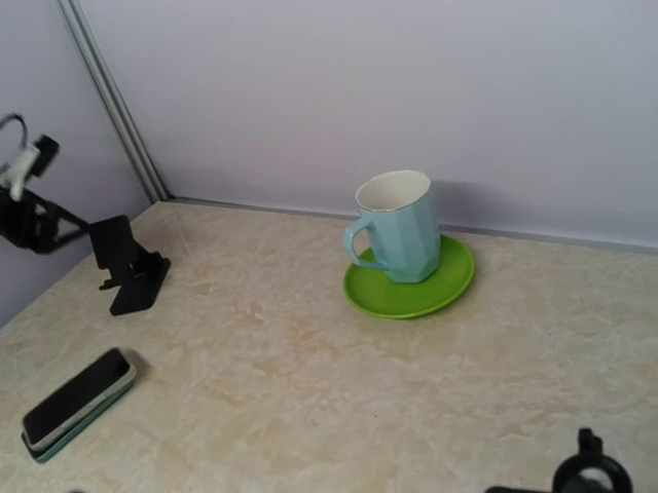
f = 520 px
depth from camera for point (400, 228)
approx. 53.4cm
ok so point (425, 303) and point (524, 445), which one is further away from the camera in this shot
point (425, 303)
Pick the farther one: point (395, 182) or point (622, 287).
point (395, 182)
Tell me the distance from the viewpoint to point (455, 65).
approx. 55.6cm
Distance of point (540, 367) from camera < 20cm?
no
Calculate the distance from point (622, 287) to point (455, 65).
approx. 29.8cm
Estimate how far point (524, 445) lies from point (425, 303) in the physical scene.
approx. 19.9cm
